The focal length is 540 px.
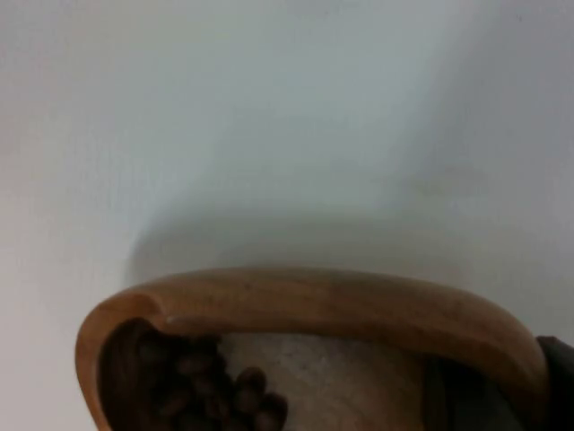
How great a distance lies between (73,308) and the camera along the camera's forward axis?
0.143m

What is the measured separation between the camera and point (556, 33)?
0.128 meters

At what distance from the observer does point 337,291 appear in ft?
0.331

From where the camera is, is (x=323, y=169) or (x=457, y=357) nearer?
(x=457, y=357)

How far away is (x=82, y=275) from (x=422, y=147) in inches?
3.62

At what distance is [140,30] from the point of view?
135mm

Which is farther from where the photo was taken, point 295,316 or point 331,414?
point 331,414

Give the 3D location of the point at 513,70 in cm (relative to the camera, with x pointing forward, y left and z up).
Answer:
(12.9, -5.3, 3.8)

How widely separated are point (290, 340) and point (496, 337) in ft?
0.146

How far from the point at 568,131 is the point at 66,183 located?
0.123 meters

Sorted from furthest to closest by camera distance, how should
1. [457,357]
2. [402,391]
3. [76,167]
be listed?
[76,167], [402,391], [457,357]

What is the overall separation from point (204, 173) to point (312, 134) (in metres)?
0.029

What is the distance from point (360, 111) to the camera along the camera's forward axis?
0.436 ft

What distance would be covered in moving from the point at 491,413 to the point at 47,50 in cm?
12.8

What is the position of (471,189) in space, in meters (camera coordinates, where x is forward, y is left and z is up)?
(0.133, -0.045, 0.010)

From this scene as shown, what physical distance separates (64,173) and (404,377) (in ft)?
0.317

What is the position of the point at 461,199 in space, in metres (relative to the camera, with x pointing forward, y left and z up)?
(0.133, -0.043, 0.008)

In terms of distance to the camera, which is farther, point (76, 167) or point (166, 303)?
point (76, 167)

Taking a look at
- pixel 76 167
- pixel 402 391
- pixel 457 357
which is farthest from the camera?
pixel 76 167

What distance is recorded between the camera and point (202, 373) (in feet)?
0.398

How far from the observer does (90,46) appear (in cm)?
13.6

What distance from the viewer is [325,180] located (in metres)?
0.135

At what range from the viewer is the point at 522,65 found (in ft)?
0.423
